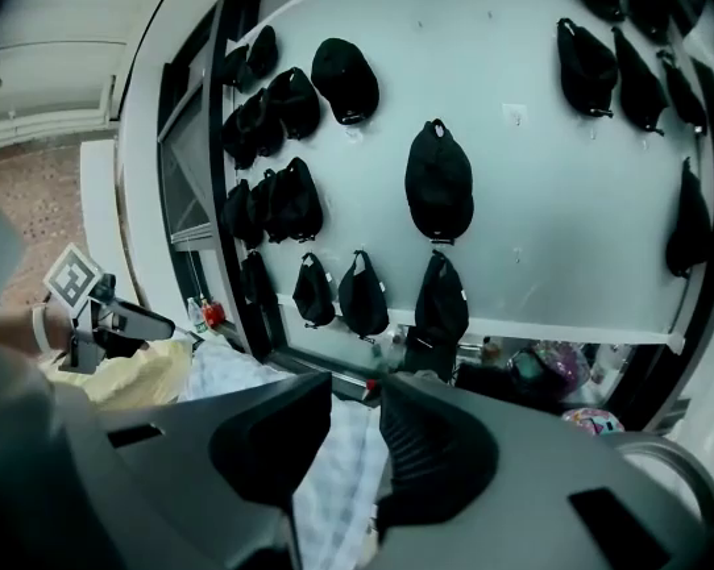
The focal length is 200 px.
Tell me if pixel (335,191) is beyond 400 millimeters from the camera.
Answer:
yes
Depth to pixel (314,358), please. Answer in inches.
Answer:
38.9 inches or so.
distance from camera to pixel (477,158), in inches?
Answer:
I'd estimate 14.1 inches.
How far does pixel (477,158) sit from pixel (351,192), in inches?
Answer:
Close to 13.2 inches.
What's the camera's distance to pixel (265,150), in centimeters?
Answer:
I'd estimate 57.6 centimeters.
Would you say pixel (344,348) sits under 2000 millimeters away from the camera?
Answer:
yes
